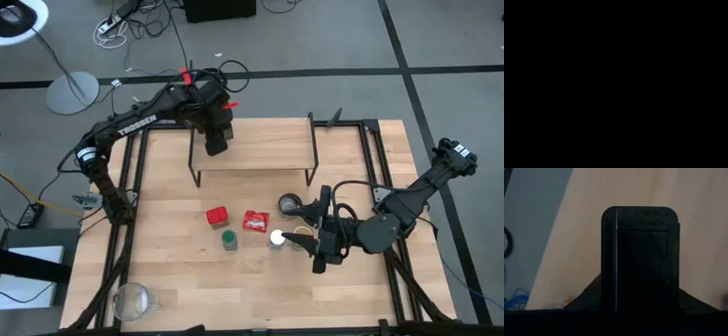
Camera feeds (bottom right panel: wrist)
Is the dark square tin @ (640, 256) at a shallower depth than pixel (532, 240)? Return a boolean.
True

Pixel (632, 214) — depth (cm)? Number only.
6.3

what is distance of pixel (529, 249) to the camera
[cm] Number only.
116.2

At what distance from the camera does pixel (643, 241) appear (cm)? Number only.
6.3

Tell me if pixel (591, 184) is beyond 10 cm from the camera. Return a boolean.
True

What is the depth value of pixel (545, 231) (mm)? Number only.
1156

